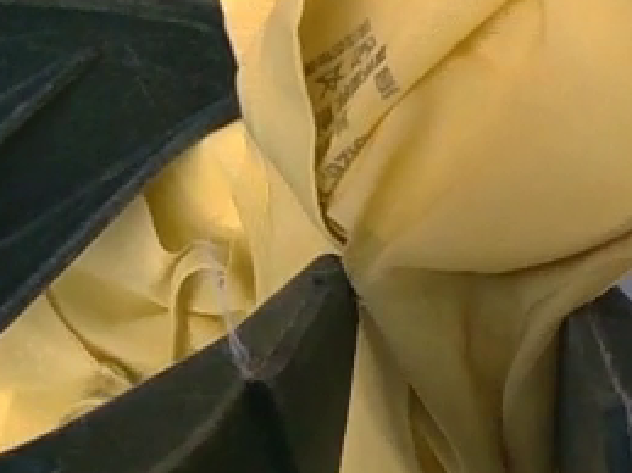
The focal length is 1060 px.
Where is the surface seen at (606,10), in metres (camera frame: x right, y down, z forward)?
(0.033, -0.026, 0.116)

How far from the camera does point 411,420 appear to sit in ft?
0.493

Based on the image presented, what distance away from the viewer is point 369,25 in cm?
13.7

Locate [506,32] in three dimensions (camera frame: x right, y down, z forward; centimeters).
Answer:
(2.3, -2.5, 12.5)

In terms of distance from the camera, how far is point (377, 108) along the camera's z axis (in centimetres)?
13.5

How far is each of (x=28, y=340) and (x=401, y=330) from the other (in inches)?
4.41

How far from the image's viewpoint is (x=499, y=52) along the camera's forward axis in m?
0.125

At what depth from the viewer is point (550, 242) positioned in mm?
121

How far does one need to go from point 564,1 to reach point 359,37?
0.030 meters

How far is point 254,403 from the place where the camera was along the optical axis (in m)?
0.098

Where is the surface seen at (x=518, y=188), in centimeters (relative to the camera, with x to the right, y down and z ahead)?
(2.4, -0.6, 12.2)

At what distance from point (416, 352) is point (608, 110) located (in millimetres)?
43

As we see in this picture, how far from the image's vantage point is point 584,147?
4.60 inches

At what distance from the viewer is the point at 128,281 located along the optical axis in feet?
0.672

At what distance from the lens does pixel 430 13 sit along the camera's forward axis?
0.129m
